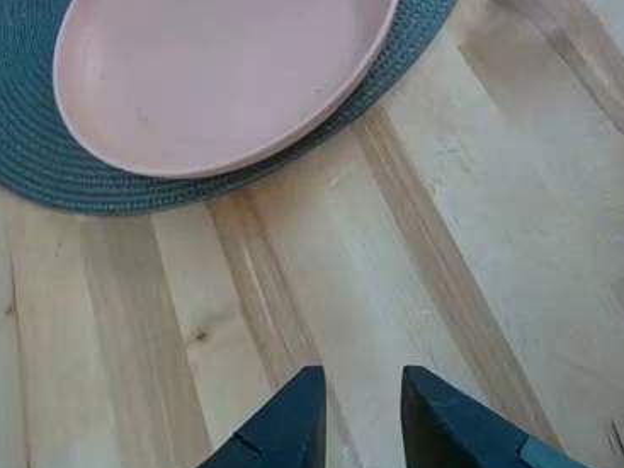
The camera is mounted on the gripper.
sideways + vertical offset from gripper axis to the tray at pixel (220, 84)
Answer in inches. 2.6 inches to the left and 2.5 inches up
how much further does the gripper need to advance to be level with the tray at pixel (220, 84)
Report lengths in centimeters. approximately 21.1 centimeters
